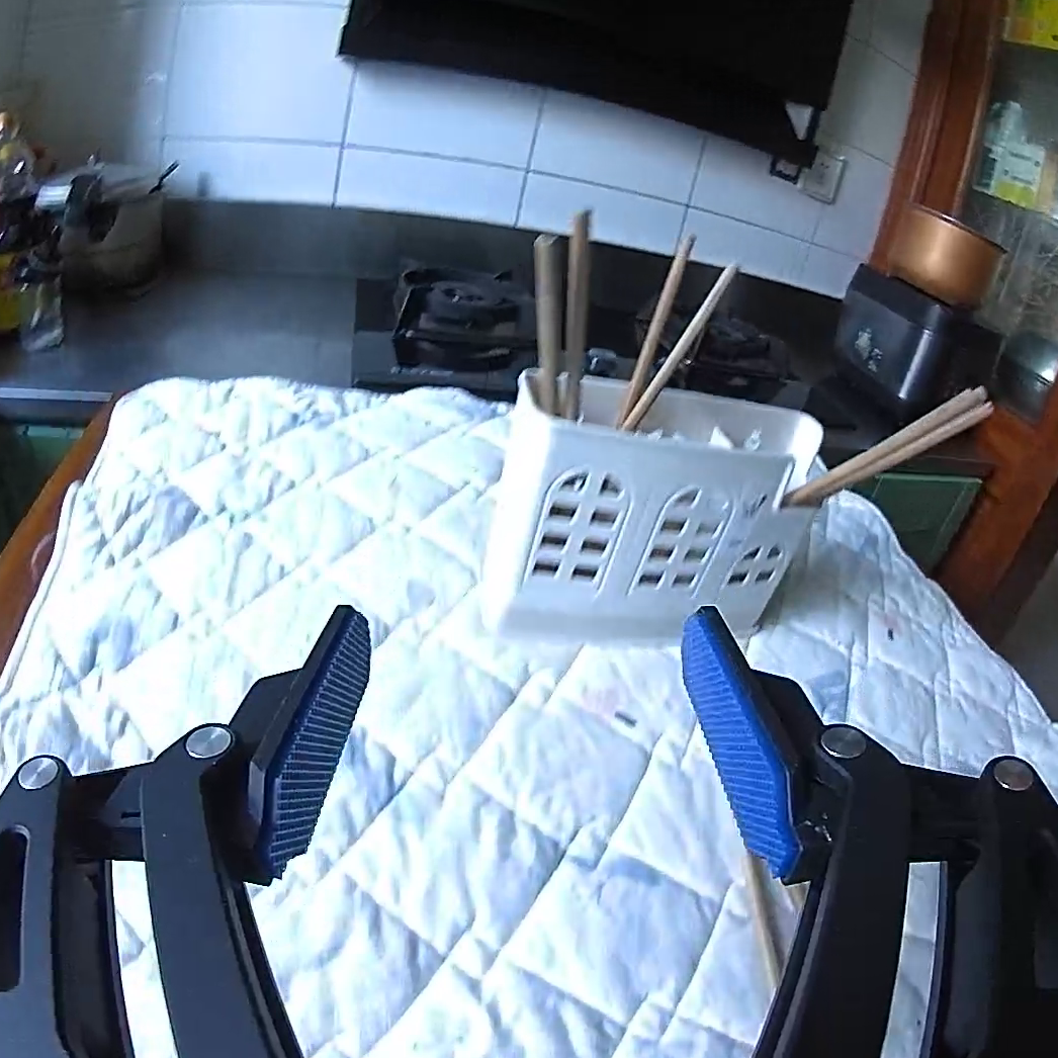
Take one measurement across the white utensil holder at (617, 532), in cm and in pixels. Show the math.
Real span ≈ 15.4 cm
Edges: (634, 640), (672, 390)
Span in the image = √((672 - 634)² + (640 - 390)²) = 253 px
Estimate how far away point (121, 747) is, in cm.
23.0
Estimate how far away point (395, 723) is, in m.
0.290
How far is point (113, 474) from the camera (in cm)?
39.7
